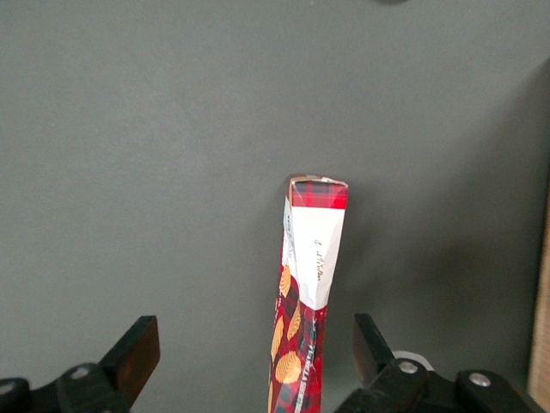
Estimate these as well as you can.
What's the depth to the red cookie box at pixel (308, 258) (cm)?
23.6 centimetres.

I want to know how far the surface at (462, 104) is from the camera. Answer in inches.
12.8 inches.

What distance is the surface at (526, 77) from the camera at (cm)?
31.8 centimetres.

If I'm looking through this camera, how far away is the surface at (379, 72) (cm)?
32.4 centimetres.

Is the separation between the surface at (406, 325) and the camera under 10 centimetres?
No.

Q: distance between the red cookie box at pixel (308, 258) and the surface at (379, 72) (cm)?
20.5 centimetres.

